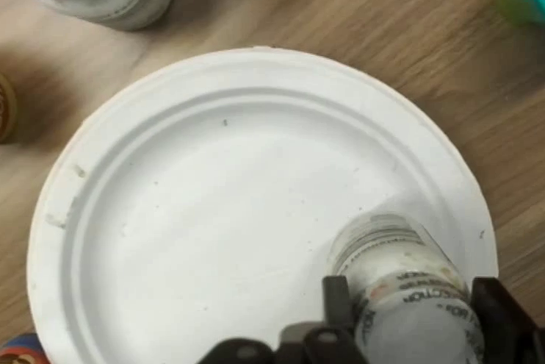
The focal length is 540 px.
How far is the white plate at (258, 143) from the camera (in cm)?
24.2
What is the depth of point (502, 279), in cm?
27.8
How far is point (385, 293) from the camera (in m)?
0.15
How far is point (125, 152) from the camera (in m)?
0.24
